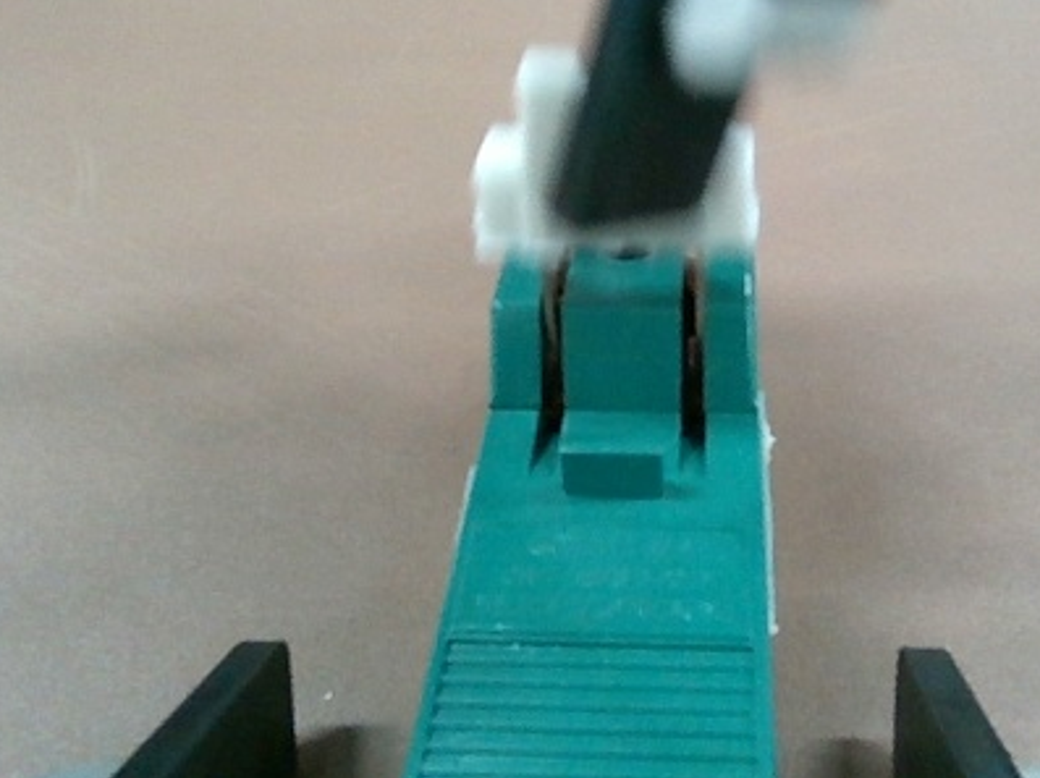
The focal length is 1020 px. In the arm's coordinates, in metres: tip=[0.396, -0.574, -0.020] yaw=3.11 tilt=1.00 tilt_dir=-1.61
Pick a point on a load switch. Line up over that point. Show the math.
Load switch: pixel (601, 601)
Going straight down, the gripper lands at: (596, 706)
Error right in the picture ≈ 0.002 m
Error up in the picture ≈ -0.011 m, ignoring height (the point only appears above the landing spot because of the viewpoint)
Picture right, in the arm's axes = (cos(yaw), sin(yaw)) = (cos(3.11), sin(3.11)) = (-1.000, 0.032)
Picture up, in the arm's axes = (-sin(yaw), cos(yaw)) = (-0.032, -1.000)
Move = error right × picture right + error up × picture up = 0.002 × (-1.000, 0.032) + (-0.011) × (-0.032, -1.000) = (-0.002, 0.011) m
New position = tip + move = (0.396, -0.574) + (-0.002, 0.011) = (0.394, -0.563) m
Distance to move = √((-0.002)² + 0.011²) = 0.011 m
Lined up before the move (within 0.02 m)? 0.011 < 0.02, so yes
